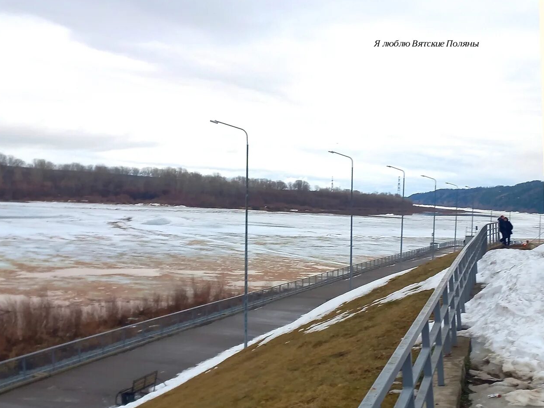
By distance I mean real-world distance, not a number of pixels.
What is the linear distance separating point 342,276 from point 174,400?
108ft

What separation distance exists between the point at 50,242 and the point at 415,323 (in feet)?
206

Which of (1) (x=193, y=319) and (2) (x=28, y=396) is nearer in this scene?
(2) (x=28, y=396)

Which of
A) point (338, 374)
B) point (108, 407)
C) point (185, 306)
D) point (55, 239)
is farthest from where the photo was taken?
point (55, 239)

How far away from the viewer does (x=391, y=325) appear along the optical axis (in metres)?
10.5

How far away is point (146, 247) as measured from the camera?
61019 millimetres

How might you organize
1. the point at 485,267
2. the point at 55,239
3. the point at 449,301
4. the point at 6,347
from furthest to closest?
the point at 55,239 → the point at 6,347 → the point at 485,267 → the point at 449,301

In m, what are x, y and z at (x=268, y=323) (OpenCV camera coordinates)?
(-0.20, 6.22, 28.35)

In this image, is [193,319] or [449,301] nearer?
[449,301]

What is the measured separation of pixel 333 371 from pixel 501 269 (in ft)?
16.7

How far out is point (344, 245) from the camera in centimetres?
7443

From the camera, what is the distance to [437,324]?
4.91m

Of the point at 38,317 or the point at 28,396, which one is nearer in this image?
the point at 28,396

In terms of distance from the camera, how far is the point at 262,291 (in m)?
35.0

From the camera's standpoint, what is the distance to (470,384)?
18.8ft

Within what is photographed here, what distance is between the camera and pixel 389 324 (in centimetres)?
1068

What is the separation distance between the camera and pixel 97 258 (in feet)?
166

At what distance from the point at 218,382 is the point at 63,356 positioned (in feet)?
35.9

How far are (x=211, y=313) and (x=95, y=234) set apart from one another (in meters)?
45.9

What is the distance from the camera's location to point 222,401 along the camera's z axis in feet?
34.3

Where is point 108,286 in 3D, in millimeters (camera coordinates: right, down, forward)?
(-11113, 5631, 37265)

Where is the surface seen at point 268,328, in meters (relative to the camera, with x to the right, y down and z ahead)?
(-0.15, 6.19, 27.10)

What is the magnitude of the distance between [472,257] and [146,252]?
161ft
